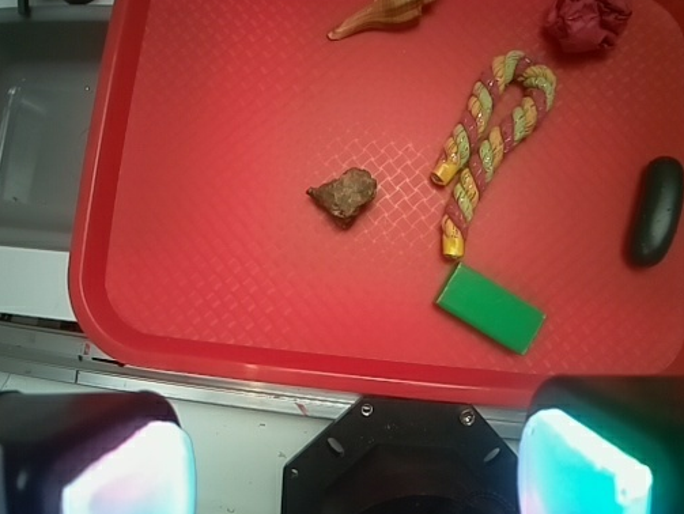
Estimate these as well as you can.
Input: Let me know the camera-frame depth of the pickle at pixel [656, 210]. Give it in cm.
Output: around 25.9 cm
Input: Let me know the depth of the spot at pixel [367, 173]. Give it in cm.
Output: around 27.1 cm
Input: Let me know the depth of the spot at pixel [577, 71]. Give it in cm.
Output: around 28.5 cm
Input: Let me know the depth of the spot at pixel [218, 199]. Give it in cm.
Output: around 28.6 cm
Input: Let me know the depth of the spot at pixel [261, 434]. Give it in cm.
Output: around 28.0 cm
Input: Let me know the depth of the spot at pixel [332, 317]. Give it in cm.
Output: around 27.5 cm
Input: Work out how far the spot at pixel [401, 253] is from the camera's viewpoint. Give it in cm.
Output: around 27.7 cm
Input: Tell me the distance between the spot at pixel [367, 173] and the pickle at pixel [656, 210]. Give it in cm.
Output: around 17.4 cm
